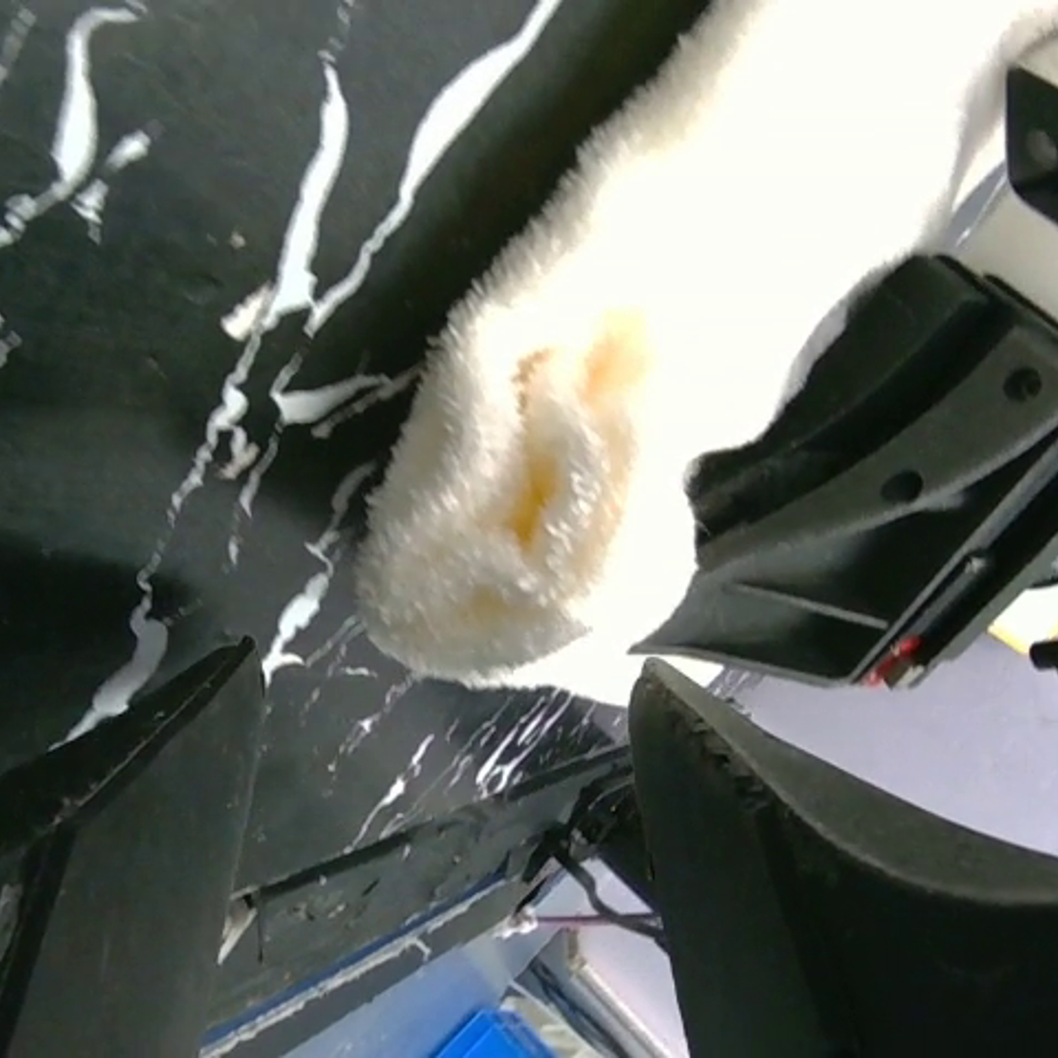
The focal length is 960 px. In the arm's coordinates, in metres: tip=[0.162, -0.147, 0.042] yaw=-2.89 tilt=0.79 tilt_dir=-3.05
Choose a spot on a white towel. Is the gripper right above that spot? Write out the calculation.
White towel: pixel (763, 177)
Where the gripper would land: (321, 549)
Error right in the image ≈ 0.084 m
Error up in the image ≈ 0.039 m
Image right, in the arm's axes = (cos(yaw), sin(yaw)) = (cos(-2.89), sin(-2.89)) = (-0.969, -0.249)
Image up, in the arm's axes = (-sin(yaw), cos(yaw)) = (0.249, -0.969)
Move = error right * image right + error up * image up = 0.084 * (-0.969, -0.249) + 0.039 * (0.249, -0.969) = (-0.072, -0.059) m
Goal = tip + move = (0.162, -0.147) + (-0.072, -0.059) = (0.090, -0.206) m
Distance to move = sqrt((-0.072)^2 + (-0.059)^2) = 0.093 m
Lined up (within 0.02 m)? 0.093 >= 0.02, so no
